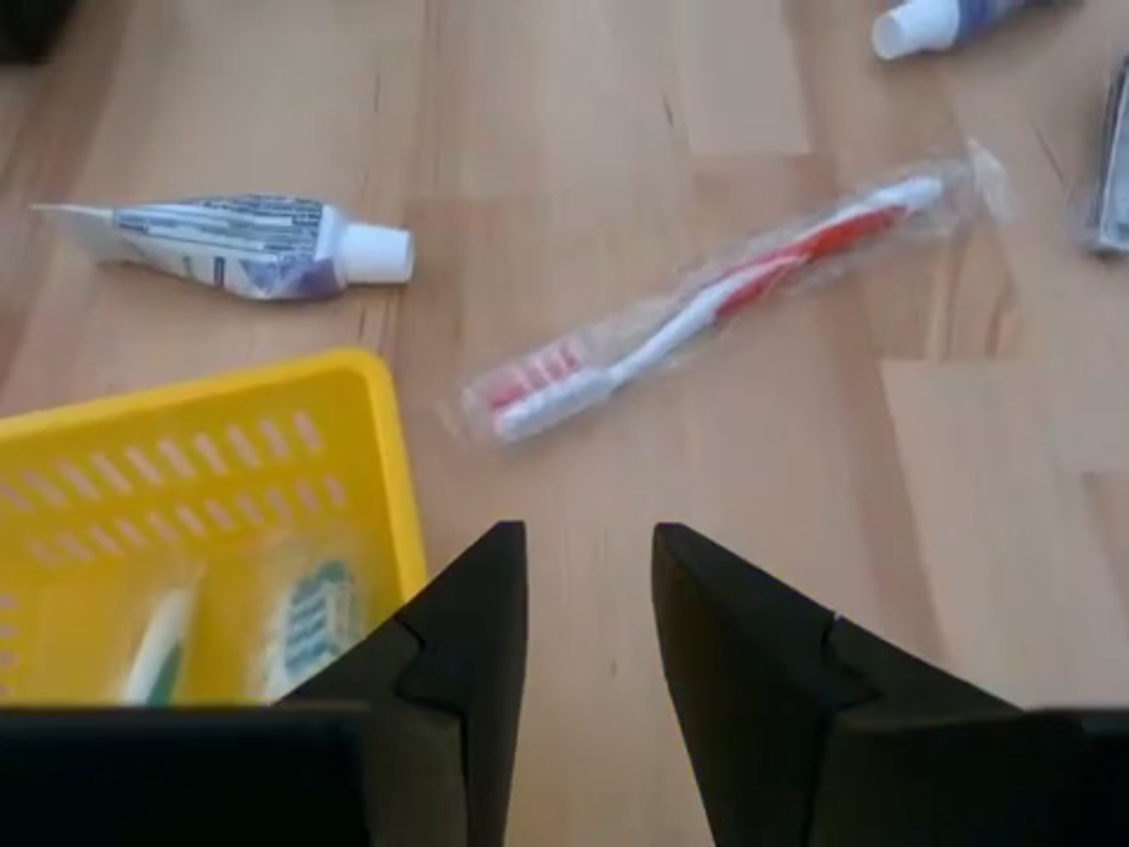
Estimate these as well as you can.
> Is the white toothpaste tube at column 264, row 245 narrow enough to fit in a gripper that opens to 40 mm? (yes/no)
yes
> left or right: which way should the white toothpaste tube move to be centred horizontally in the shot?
right
